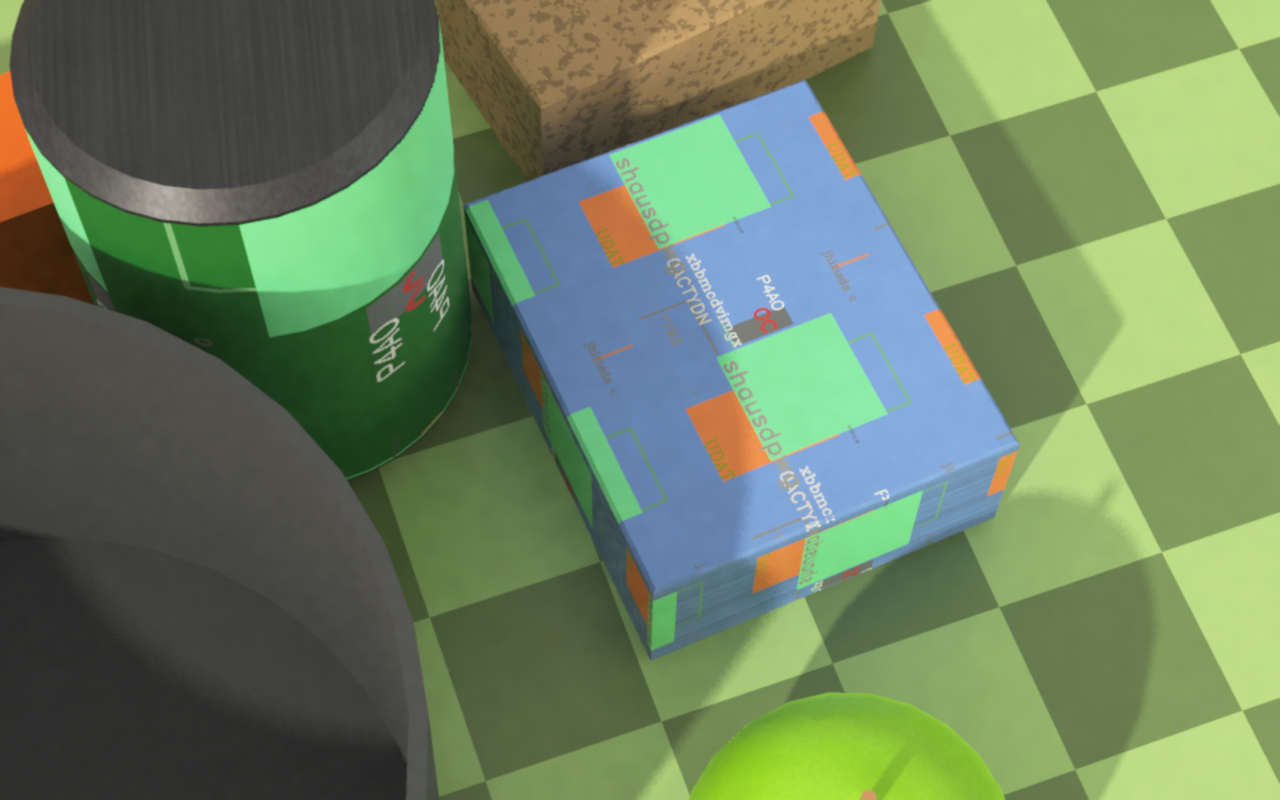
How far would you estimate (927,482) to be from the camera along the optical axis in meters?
0.437

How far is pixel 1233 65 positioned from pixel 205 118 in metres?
0.255

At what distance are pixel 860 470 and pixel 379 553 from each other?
112 mm

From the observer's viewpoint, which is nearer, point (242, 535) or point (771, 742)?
point (771, 742)

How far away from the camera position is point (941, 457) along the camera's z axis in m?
0.439

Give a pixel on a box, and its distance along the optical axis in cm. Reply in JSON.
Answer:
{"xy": [735, 366], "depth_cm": 44.8}

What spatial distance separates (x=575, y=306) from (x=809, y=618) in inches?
3.09

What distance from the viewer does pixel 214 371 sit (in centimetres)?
37.8

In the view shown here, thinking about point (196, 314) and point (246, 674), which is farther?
point (246, 674)

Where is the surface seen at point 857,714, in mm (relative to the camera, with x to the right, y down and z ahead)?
(38, 55, 398)

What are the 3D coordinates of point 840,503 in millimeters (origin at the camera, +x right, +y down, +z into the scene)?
(38, 20, 434)

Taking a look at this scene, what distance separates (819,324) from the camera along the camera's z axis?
45.2 centimetres

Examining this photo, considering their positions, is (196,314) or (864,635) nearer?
(196,314)

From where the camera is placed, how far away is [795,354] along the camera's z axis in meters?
0.449

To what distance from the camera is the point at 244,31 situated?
1.286 ft

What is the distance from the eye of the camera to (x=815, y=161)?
0.471 metres

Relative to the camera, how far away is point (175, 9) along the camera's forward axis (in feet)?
1.292

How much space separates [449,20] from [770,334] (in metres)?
0.111
